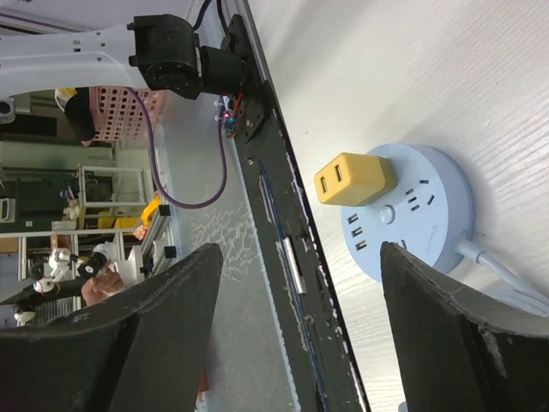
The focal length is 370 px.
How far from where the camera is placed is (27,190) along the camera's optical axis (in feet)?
14.98

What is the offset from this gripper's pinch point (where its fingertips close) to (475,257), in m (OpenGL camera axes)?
(0.118, -0.015, -0.076)

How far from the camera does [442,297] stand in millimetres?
86

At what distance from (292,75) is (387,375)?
340mm

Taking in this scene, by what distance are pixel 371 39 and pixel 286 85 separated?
5.79 inches

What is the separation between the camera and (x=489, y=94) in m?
0.23

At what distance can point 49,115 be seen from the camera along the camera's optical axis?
4708 mm

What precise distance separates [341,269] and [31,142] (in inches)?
212.55

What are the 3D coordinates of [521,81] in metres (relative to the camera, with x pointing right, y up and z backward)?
(0.152, 0.077, -0.217)

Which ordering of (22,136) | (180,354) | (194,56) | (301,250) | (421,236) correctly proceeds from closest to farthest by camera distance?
(180,354), (421,236), (301,250), (194,56), (22,136)

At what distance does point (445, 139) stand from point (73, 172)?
17.461ft

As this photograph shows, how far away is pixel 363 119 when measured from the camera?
0.34m

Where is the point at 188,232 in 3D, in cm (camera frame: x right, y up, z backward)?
(-17.9, -5.5, -79.3)

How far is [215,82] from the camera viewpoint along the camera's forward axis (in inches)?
20.07

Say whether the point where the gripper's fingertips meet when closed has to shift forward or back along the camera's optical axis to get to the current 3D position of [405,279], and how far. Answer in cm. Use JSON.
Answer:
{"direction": "back", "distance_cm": 4.1}

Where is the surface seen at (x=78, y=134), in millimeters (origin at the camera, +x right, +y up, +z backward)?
(-464, 170, -916)

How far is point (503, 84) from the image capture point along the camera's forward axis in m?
0.23

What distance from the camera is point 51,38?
0.44 m

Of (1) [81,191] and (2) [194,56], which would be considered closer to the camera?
(2) [194,56]

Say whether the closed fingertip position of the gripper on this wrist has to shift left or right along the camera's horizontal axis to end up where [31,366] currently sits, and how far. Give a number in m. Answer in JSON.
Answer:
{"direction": "left", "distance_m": 0.043}

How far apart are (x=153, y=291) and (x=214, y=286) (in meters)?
0.05

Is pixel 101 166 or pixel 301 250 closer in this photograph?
pixel 301 250

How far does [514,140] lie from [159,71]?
39.2cm

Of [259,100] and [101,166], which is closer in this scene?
[259,100]

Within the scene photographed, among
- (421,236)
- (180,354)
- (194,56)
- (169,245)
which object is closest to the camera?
(180,354)

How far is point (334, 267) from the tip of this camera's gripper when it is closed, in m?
0.24

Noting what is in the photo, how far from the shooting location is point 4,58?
431mm
